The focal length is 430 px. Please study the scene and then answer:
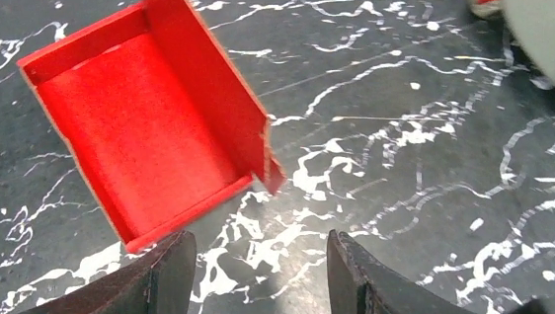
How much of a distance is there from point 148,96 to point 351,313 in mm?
218

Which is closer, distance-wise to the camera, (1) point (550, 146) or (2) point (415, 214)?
(2) point (415, 214)

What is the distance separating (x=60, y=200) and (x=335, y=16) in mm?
217

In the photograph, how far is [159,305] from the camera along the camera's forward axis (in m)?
0.099

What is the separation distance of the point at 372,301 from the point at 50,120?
226mm

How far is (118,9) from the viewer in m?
0.290

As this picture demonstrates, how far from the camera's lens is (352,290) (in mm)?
95

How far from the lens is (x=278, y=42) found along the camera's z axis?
0.970 ft

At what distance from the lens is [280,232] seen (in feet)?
0.872

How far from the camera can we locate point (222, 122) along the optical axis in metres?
0.238

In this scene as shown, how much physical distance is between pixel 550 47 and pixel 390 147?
0.115 metres

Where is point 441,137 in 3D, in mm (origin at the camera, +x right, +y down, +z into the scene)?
(112, -13, 292)

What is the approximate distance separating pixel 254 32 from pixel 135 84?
0.086 metres

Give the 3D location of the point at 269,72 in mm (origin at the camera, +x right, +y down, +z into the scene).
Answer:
(-6, -56, 290)

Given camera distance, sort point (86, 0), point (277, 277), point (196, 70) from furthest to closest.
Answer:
point (86, 0)
point (277, 277)
point (196, 70)

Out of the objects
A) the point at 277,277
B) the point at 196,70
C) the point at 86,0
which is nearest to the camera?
the point at 196,70

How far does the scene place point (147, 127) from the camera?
0.270 metres

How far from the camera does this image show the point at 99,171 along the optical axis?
261 mm

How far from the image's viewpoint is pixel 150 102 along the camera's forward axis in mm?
275

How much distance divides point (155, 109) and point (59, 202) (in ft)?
0.266

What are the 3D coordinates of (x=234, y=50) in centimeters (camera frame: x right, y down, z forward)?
(-2.9, -7.0, 29.1)

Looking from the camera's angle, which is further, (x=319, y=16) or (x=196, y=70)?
(x=319, y=16)

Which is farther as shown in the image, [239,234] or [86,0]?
[86,0]
